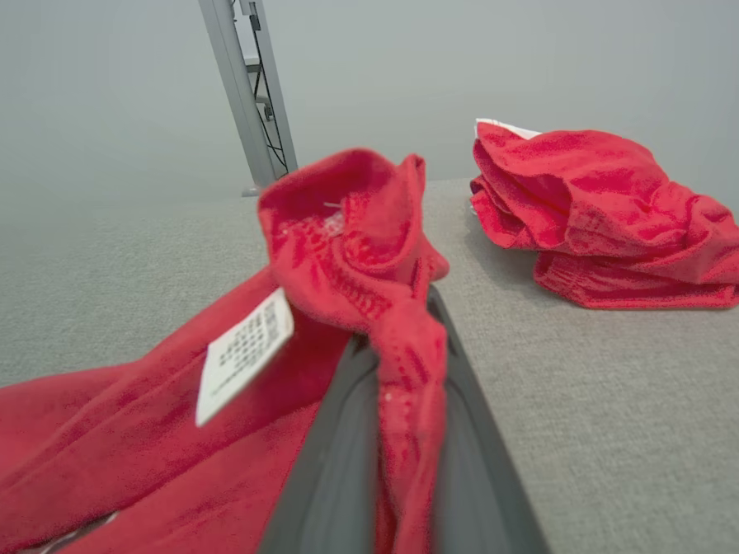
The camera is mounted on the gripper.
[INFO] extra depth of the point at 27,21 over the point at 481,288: 318mm.
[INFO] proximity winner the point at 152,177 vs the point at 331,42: The point at 331,42.
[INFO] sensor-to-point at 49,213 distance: 726mm.
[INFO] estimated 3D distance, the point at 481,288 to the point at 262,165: 543mm.
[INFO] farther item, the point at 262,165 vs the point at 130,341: The point at 262,165.
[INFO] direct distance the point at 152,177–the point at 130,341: 547mm.
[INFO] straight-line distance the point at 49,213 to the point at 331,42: 561mm.
